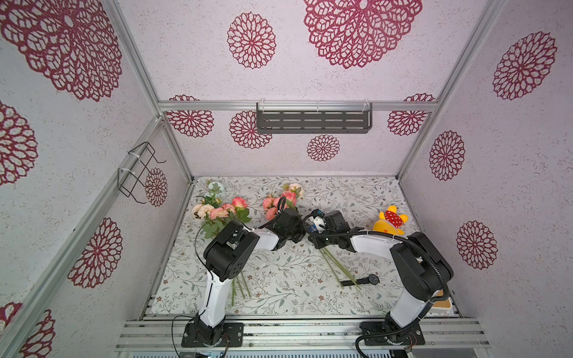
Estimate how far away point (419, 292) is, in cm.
49.0
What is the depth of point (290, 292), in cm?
84.6
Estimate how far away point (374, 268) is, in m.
0.912
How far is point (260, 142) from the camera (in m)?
1.116
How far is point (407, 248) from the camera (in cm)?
50.3
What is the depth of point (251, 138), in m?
1.096
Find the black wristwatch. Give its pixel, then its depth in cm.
(373, 279), 87.2 cm
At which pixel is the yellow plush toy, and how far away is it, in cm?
(390, 222), 97.1 cm
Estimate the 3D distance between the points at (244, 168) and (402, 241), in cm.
90.7
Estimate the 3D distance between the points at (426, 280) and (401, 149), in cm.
84.8
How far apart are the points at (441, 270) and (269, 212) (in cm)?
67.3
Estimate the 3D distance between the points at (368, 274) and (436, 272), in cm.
48.8
